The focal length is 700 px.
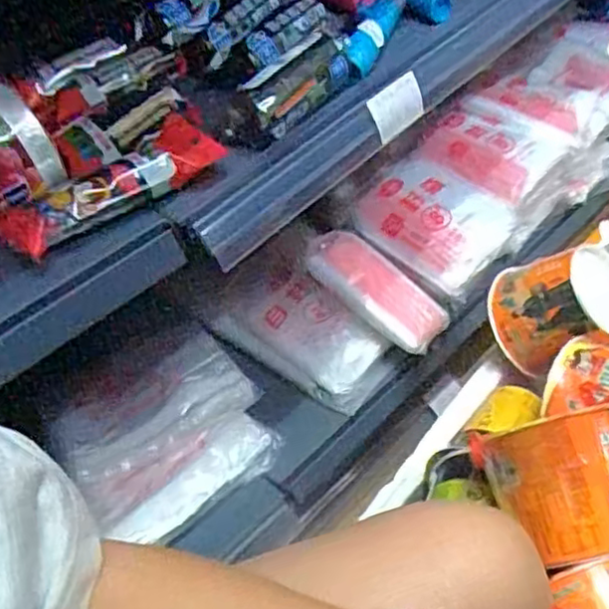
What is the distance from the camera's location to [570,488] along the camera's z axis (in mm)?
480

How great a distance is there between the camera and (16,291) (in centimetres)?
52.8

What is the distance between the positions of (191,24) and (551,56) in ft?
2.508

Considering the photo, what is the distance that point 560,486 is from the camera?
483 mm

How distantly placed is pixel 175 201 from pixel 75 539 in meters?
0.317

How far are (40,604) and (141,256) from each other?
300 millimetres

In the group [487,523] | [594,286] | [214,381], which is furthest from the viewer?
[214,381]

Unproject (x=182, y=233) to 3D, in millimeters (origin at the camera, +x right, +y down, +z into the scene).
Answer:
(-94, -54, 573)

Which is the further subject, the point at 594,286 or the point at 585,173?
the point at 585,173

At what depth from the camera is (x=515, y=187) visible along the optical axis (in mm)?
948

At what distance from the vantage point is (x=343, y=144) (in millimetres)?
659

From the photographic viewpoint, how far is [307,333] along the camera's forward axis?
0.908m

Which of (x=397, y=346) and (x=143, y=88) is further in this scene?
(x=397, y=346)

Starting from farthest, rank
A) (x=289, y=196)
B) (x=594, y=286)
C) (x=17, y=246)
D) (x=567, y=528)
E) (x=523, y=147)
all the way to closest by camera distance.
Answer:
(x=523, y=147) → (x=594, y=286) → (x=289, y=196) → (x=17, y=246) → (x=567, y=528)

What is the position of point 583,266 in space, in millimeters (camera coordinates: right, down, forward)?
(287, -40, 693)

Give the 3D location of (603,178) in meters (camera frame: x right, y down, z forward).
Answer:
(0.506, -0.213, 1.146)

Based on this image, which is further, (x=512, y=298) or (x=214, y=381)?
(x=214, y=381)

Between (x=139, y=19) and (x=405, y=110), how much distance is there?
0.263 m

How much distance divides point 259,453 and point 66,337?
1.104 feet

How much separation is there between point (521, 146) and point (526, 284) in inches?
12.85

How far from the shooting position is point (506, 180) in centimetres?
95.1

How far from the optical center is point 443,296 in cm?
91.5

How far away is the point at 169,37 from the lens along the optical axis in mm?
702
